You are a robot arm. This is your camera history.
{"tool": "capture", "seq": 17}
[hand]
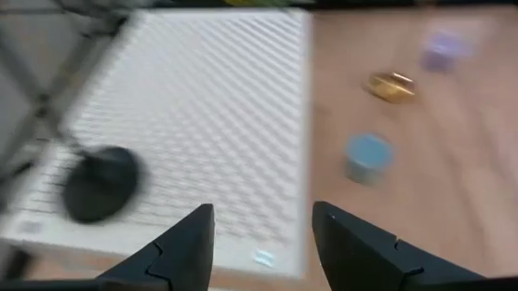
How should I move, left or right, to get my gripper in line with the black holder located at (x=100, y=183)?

Left

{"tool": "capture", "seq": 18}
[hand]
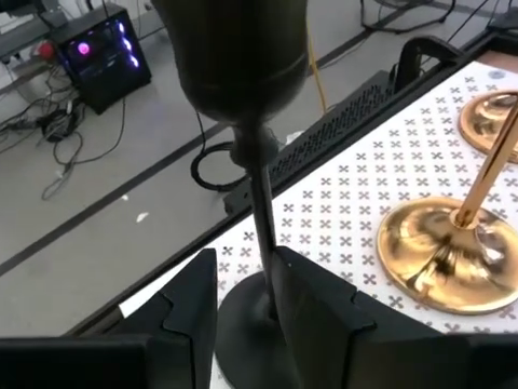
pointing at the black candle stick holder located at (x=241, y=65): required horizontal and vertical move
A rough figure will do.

0 centimeters left, then 6 centimeters up

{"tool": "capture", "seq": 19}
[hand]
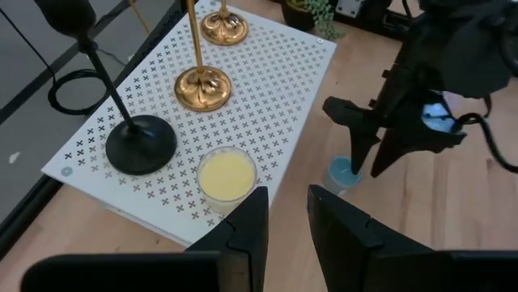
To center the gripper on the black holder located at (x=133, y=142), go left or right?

Left

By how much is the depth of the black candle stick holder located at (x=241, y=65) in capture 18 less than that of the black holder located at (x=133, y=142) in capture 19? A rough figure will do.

19 centimeters

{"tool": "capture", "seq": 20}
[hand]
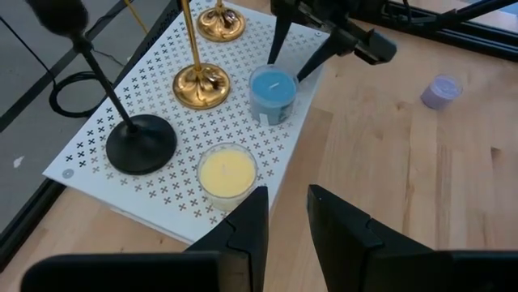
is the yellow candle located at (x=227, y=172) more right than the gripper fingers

No

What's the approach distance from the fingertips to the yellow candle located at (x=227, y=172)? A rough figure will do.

About 10 centimeters

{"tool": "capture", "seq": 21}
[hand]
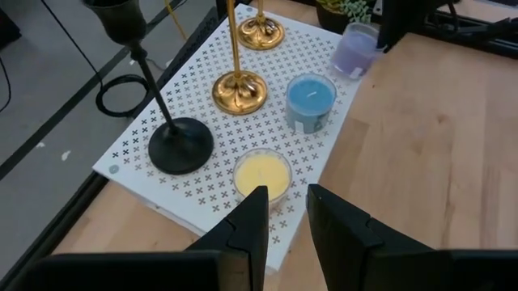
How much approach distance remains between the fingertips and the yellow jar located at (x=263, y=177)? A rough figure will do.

About 10 centimeters

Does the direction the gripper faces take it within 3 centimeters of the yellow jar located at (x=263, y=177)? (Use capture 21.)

No

